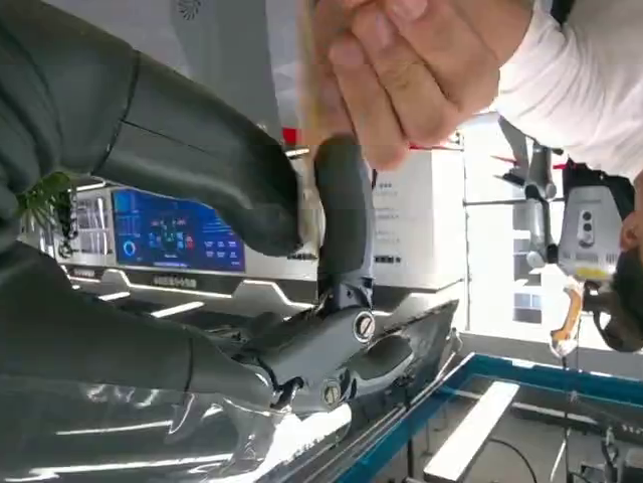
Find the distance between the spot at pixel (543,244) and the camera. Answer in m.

1.89

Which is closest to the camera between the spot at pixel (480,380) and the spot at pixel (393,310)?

spot at pixel (480,380)

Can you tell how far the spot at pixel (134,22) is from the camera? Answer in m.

2.47

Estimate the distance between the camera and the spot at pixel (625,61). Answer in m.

0.57

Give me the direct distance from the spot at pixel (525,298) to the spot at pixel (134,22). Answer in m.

5.62

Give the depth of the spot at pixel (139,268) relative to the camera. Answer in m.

8.86

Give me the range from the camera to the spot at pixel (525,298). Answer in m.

5.98

